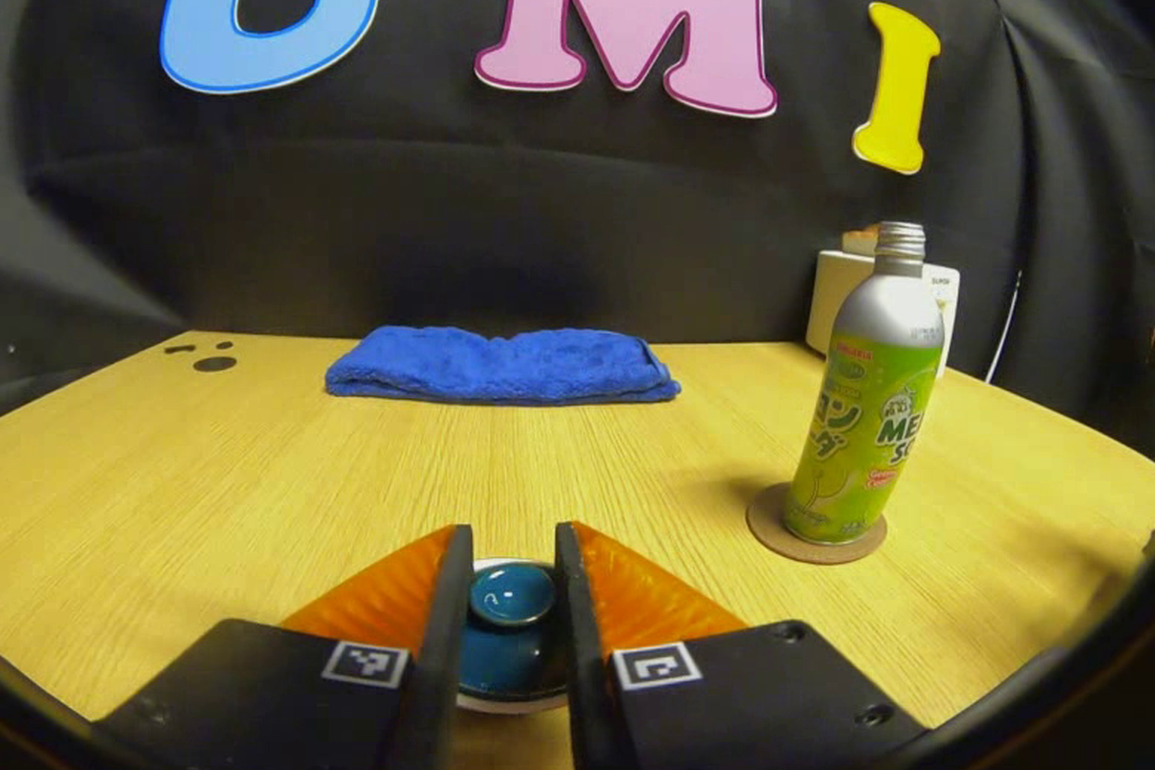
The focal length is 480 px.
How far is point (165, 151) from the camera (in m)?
0.456
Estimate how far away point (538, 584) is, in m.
0.116
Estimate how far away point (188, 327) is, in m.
0.584
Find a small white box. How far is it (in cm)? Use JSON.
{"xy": [844, 268], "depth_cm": 55.2}
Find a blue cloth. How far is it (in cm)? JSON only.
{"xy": [548, 367], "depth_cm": 47.8}
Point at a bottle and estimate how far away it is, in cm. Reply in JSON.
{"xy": [890, 327], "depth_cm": 17.0}
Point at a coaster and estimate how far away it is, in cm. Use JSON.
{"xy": [764, 513], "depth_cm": 24.0}
